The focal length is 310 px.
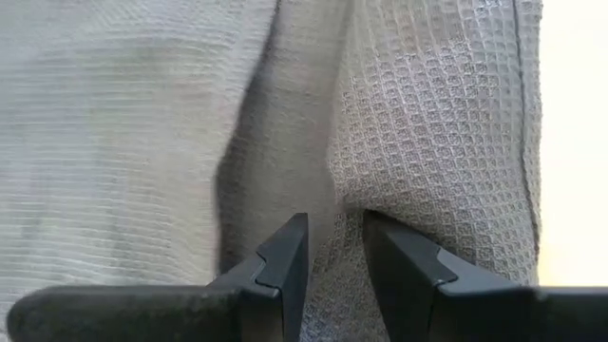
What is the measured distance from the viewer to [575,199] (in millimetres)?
107

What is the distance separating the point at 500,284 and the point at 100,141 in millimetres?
161

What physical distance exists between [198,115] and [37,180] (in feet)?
0.281

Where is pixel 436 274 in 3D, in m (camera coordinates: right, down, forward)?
(0.027, 0.021, 0.064)

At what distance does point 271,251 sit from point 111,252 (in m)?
0.099

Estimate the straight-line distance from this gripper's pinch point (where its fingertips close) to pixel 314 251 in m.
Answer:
0.011

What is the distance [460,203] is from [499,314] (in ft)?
0.154

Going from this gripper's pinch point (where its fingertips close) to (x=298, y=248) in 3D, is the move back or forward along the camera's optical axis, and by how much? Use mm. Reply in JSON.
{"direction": "back", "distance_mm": 31}

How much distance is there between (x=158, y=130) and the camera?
0.137 m

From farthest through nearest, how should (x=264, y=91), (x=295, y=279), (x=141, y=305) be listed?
(x=264, y=91) > (x=295, y=279) > (x=141, y=305)

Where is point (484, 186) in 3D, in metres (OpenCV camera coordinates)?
(0.048, 0.003, 0.082)

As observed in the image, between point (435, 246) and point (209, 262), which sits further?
point (209, 262)

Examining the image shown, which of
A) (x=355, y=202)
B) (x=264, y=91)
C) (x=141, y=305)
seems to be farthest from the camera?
(x=264, y=91)

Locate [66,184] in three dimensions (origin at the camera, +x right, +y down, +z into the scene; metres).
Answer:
(-0.112, 0.005, 0.141)

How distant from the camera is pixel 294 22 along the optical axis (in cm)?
12.6

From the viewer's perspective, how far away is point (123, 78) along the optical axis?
0.141 m

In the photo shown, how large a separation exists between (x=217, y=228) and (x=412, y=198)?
0.079 metres

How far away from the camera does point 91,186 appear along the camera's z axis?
0.456 ft

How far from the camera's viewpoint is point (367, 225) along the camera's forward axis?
94mm

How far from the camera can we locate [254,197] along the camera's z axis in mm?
128

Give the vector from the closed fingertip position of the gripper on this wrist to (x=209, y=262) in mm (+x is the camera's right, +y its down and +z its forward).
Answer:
(-50, 17, 17)

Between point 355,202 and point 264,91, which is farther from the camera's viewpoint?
point 264,91

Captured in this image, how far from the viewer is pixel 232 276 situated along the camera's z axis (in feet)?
0.204

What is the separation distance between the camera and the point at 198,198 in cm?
12.8

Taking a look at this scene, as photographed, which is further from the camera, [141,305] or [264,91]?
[264,91]

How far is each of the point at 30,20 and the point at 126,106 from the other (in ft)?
0.239

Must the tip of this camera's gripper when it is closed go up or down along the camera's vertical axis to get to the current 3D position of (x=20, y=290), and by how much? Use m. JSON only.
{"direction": "down", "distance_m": 0.034}
